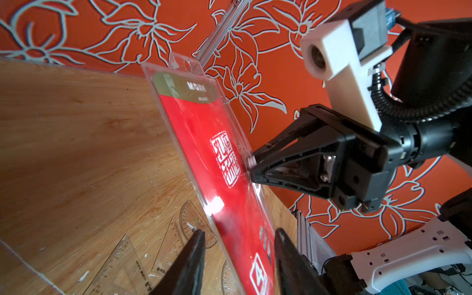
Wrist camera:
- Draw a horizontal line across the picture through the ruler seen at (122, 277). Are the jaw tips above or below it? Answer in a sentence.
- In the picture, the jaw tips are above the ruler seen at (122, 277).
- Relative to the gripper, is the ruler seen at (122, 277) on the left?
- Yes.
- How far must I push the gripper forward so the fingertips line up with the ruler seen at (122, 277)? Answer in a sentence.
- Only counting the approach direction, the ruler seen at (122, 277) is forward of the fingertip plane by 2.1 inches.
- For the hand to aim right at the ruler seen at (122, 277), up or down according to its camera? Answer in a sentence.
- Seen from the hand camera, aiming at the ruler seen at (122, 277) calls for a shift down.
